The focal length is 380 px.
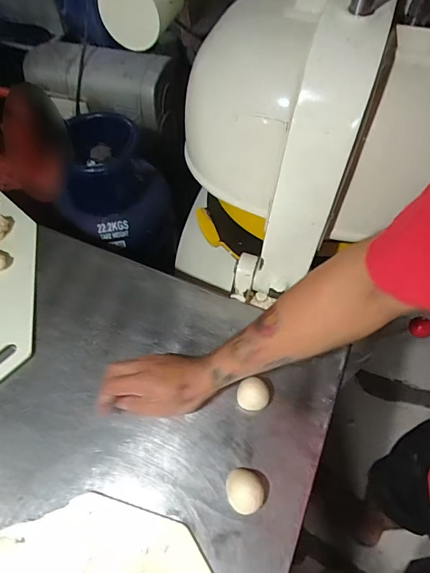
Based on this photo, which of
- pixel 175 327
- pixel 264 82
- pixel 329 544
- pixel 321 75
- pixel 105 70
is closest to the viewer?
pixel 321 75

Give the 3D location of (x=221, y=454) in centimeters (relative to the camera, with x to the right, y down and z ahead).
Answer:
(0.8, 21.6, 49.3)

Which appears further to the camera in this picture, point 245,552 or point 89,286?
point 89,286

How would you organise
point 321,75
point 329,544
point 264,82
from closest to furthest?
point 321,75, point 264,82, point 329,544

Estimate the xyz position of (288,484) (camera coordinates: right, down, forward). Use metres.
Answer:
(0.090, 0.245, 0.474)

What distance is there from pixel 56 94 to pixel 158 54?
0.299 metres

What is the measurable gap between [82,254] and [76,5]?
88.8 cm

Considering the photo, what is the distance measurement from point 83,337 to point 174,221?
0.518m

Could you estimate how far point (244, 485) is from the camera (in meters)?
0.456

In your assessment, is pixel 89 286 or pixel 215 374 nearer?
pixel 215 374

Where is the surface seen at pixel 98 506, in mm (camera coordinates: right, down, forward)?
(-138, 260, 455)

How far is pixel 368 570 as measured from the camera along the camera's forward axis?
108.2 cm

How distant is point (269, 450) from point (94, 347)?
0.289m

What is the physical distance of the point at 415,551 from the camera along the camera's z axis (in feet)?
3.539

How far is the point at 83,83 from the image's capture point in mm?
1025

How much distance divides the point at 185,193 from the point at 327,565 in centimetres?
111.6

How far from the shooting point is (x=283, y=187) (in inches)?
19.54

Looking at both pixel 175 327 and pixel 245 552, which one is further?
pixel 175 327

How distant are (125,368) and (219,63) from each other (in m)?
0.422

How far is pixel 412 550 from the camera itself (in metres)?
1.111

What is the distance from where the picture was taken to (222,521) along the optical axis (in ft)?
1.489

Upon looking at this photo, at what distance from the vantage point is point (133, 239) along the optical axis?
3.025 feet

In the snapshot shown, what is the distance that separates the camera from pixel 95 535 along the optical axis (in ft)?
1.442
